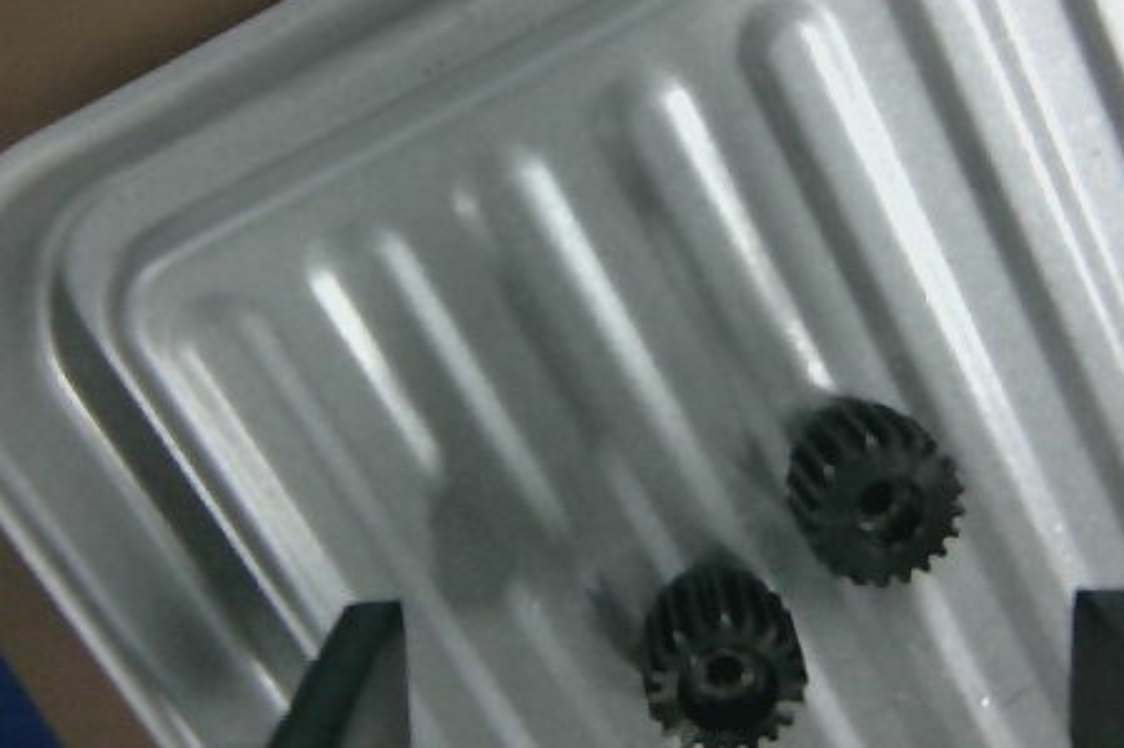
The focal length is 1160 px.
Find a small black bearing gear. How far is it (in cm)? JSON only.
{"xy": [727, 671], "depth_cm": 15.8}
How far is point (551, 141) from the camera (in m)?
0.148
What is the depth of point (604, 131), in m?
0.148
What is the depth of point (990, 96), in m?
0.152
